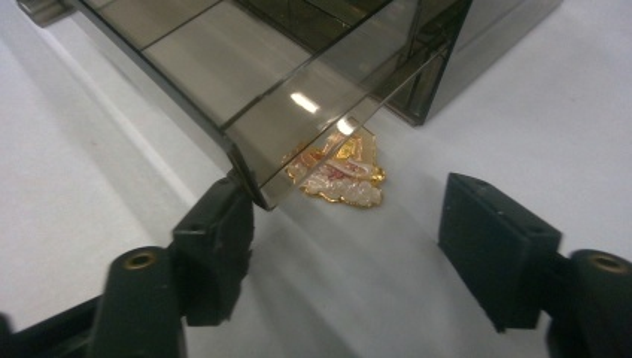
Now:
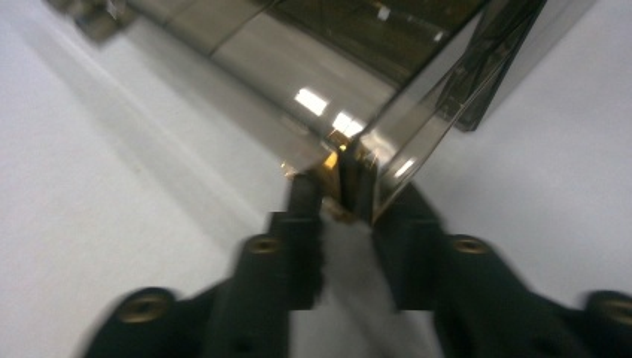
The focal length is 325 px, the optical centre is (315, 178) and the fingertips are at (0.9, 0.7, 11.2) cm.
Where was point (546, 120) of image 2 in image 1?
[488, 121]
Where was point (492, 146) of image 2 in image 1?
[437, 141]
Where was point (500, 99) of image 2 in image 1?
[445, 100]
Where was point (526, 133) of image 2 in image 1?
[470, 131]
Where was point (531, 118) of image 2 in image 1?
[475, 119]
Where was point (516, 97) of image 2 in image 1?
[462, 100]
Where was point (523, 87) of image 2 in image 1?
[470, 91]
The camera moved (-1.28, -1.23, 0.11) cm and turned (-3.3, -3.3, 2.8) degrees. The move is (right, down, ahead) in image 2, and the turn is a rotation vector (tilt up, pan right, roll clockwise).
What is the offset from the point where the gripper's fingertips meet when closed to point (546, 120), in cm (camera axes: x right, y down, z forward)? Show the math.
Same point in image 1: (488, 121)
Lens distortion: small
Without the rotation = (488, 121) rotated by (3.3, 3.3, -2.8) degrees = (512, 90)
Disparity in x = 512 - 546 = -34 px
Pixels from centre = 512 - 315 = 197 px
Depth = (focal length * move right - pixels from centre * move ahead) / disparity = (325 * (-1.28) - 197 * 0.11) / (-34) = (-416 - 21.67) / (-34) = -437.67 / (-34) = 12.9 cm
Right of the camera ~ 9.3 cm
Down from the camera ~ -2.4 cm
Offset = (right, down, depth) - fingertips = (9.3, -2.4, 12.9) - (0.9, 0.7, 11.2) = (8.4, -3.1, 1.7) cm
If I closed now, would that point be between the fingertips? no
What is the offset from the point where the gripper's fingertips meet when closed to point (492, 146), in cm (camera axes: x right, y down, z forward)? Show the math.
Same point in image 1: (437, 141)
Lens distortion: small
Without the rotation = (437, 141) rotated by (3.3, 3.3, -2.8) degrees = (458, 114)
Disparity in x = 458 - 492 = -34 px
Pixels from centre = 458 - 315 = 143 px
Depth = (focal length * move right - pixels from centre * move ahead) / disparity = (325 * (-1.28) - 143 * 0.11) / (-34) = (-416 - 15.73) / (-34) = -431.73 / (-34) = 12.7 cm
Right of the camera = (x - centre x) * depth / focal length = (492 - 315) * 12.7 / 325 = 6.9 cm
Down from the camera = (y - centre y) * depth / focal length = (146 - 178) * 12.7 / 325 = -1.3 cm
Offset = (right, down, depth) - fingertips = (6.9, -1.3, 12.7) - (0.9, 0.7, 11.2) = (6.0, -2.0, 1.5) cm
If I closed now, would that point be between the fingertips? no
